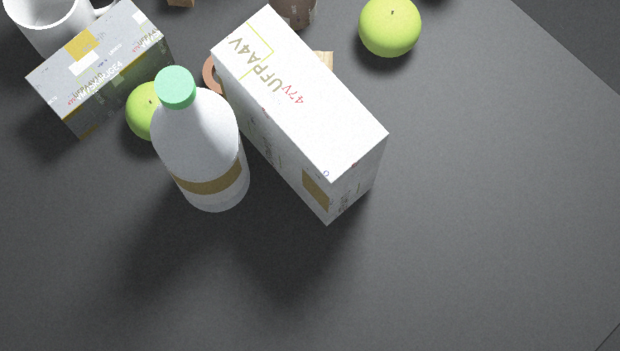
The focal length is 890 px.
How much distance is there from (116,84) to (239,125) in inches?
5.31

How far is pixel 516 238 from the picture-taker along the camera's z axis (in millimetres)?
951

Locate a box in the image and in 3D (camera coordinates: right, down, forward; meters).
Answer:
(299, 114), at (-0.009, -0.052, 0.771)

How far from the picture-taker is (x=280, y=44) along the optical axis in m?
0.786

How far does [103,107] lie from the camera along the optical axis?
0.947 metres

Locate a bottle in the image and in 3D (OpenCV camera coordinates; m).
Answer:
[199, 141], at (-0.093, -0.028, 0.748)

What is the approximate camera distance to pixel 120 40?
36.16 inches

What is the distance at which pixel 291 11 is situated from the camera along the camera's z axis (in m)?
0.950

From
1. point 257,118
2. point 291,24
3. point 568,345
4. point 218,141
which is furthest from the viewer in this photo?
point 291,24

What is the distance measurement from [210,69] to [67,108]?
16.2cm

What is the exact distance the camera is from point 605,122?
0.981m

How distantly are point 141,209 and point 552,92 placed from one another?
0.469 meters

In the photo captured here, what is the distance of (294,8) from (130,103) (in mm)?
199

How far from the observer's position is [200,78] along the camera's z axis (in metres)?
0.993

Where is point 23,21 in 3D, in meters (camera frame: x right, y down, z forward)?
(-0.307, -0.166, 0.964)

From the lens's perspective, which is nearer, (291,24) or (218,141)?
(218,141)

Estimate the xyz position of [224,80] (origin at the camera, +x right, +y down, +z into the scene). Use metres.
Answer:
(-0.079, -0.088, 0.834)

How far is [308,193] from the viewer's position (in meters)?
0.896

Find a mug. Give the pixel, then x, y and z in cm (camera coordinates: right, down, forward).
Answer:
(52, 7), at (-28.9, -18.9, 100.8)

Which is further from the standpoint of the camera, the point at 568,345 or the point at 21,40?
the point at 21,40
